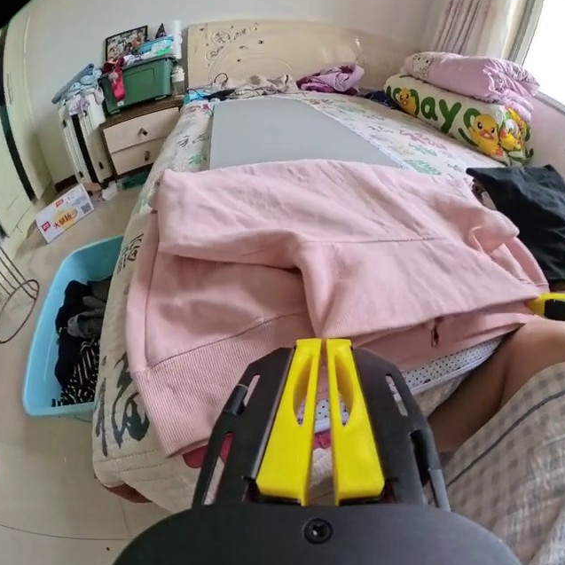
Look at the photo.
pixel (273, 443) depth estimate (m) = 0.065
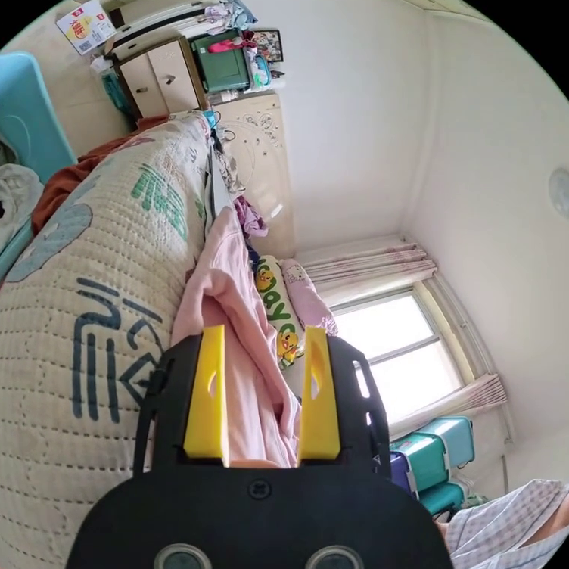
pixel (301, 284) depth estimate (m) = 1.855
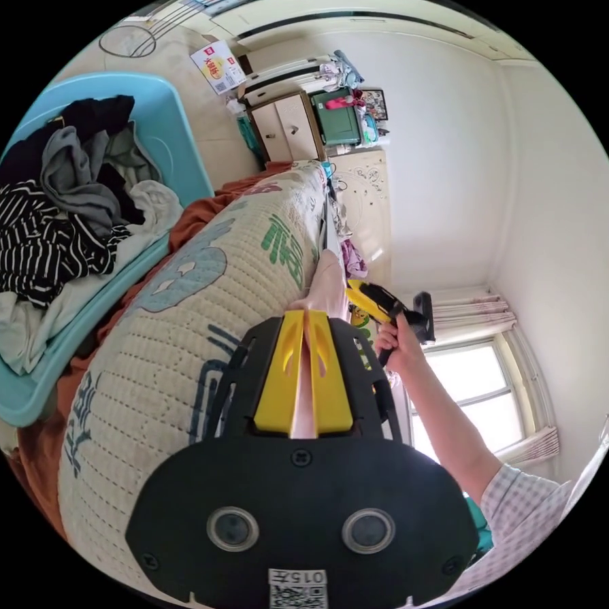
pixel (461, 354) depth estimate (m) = 2.014
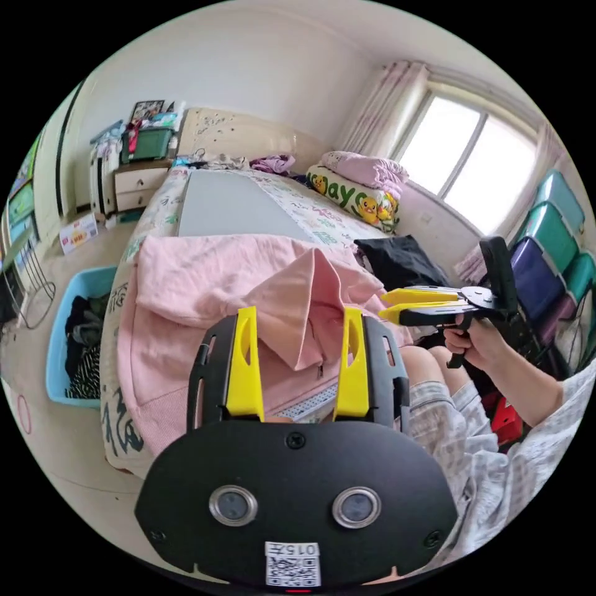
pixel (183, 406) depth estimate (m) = 0.164
